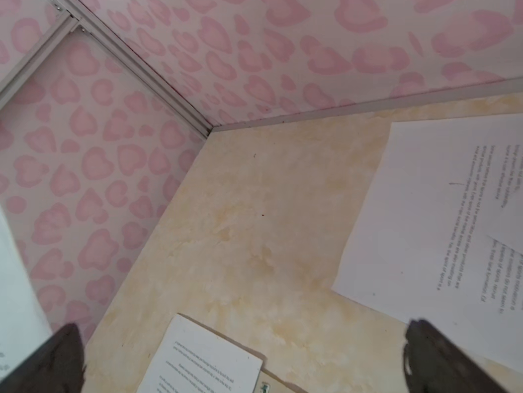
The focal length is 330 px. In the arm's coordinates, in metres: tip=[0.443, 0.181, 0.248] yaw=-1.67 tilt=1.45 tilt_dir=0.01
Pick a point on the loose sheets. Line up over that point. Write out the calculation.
Loose sheets: pixel (492, 211)
Spot straight below the gripper: below the image
Error right in the image ≈ 0.085 m
Error up in the image ≈ 0.156 m
Image right, in the arm's axes = (cos(yaw), sin(yaw)) = (cos(-1.67), sin(-1.67)) = (-0.099, -0.995)
Image up, in the arm's axes = (-sin(yaw), cos(yaw)) = (0.995, -0.099)
Move = error right × image right + error up × image up = 0.085 × (-0.099, -0.995) + 0.156 × (0.995, -0.099) = (0.147, -0.100) m
New position = tip + move = (0.443, 0.181) + (0.147, -0.100) = (0.590, 0.081) m
Length of the move = √(0.147² + (-0.100)²) = 0.178 m
Lined up to begin with (within 0.02 m)? 0.178 ≥ 0.02, so no
